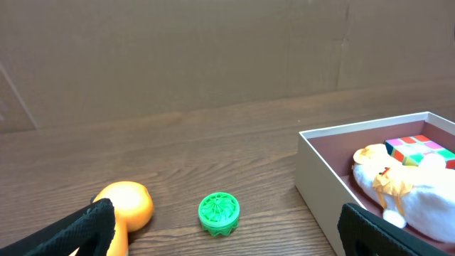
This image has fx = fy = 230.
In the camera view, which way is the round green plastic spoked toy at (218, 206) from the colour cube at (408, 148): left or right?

Left.

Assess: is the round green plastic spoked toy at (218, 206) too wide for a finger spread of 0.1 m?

No.

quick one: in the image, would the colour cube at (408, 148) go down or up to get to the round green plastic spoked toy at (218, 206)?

Down.

